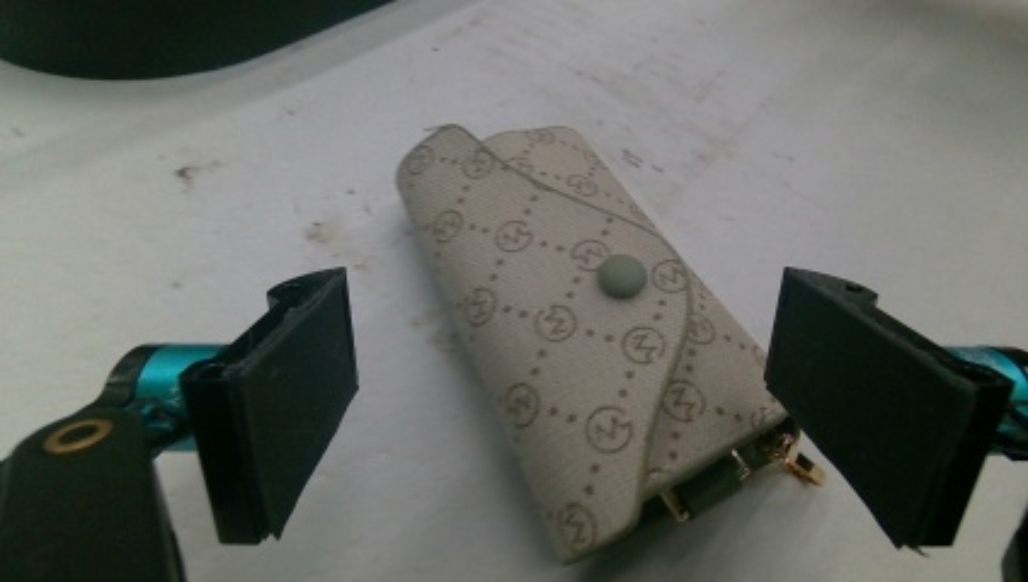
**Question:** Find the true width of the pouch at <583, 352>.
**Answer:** 0.052 meters

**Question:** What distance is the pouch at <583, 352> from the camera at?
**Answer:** 0.106 meters

